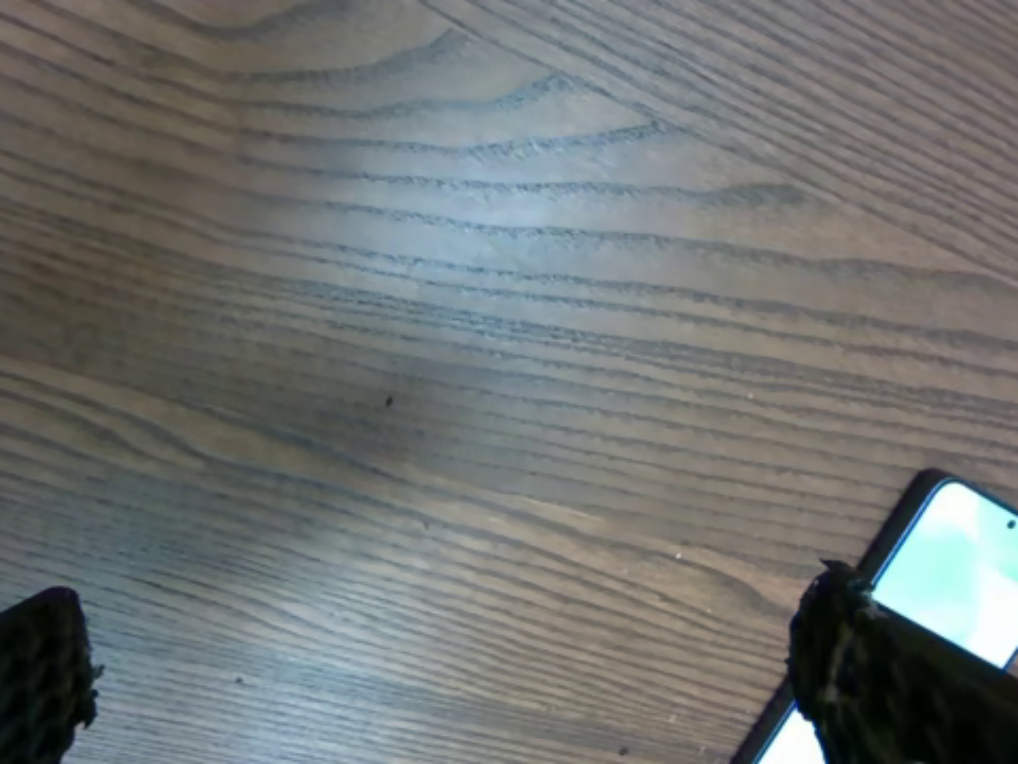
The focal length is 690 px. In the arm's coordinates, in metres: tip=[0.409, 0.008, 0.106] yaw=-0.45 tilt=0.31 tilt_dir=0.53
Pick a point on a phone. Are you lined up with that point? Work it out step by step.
Phone: pixel (966, 565)
Going straight down, the gripper lands at: (356, 421)
Error right in the image ≈ 0.216 m
Error up in the image ≈ -0.059 m
Image right, in the arm's axes = (cos(yaw), sin(yaw)) = (cos(-0.45), sin(-0.45)) = (0.900, -0.435)
Image up, in the arm's axes = (-sin(yaw), cos(yaw)) = (0.435, 0.900)
Move = error right × image right + error up × image up = 0.216 × (0.900, -0.435) + (-0.059) × (0.435, 0.900) = (0.169, -0.147) m
Target = tip + move = (0.409, 0.008) + (0.169, -0.147) = (0.578, -0.139) m
Distance to move = √(0.169² + (-0.147)²) = 0.224 m
Lined up (within 0.02 m)? 0.224 ≥ 0.02, so no
